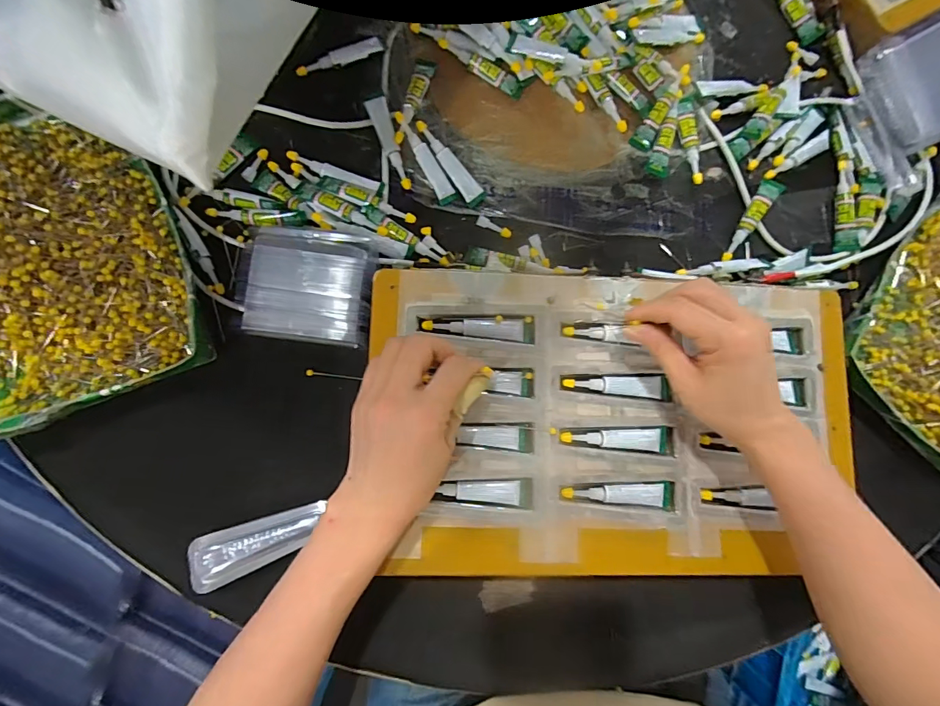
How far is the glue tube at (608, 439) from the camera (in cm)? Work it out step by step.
Endpoints: (559, 440), (672, 441)
Physical size: about 8.7 cm
Size in the image = sqrt((672 - 559)^2 + (441 - 440)^2) = 113 px
Focal length: about 440 px
Distance = focal length * physical size / size in the image = 440 * 8.7 / 113 = 33.9 cm
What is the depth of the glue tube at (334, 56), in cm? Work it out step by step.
Endpoints: (296, 73), (382, 42)
Physical size: about 8.3 cm
Size in the image = sqrt((382 - 296)^2 + (73 - 42)^2) = 91 px
Distance = focal length * physical size / size in the image = 440 * 8.3 / 91 = 40.1 cm
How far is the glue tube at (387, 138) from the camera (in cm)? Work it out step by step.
Endpoints: (378, 96), (401, 180)
Physical size: about 7.6 cm
Size in the image = sqrt((401 - 378)^2 + (180 - 96)^2) = 87 px
Distance = focal length * physical size / size in the image = 440 * 7.6 / 87 = 38.4 cm
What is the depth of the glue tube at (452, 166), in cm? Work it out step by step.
Endpoints: (421, 129), (480, 202)
Physical size: about 8.3 cm
Size in the image = sqrt((480 - 421)^2 + (202 - 129)^2) = 94 px
Distance = focal length * physical size / size in the image = 440 * 8.3 / 94 = 38.9 cm
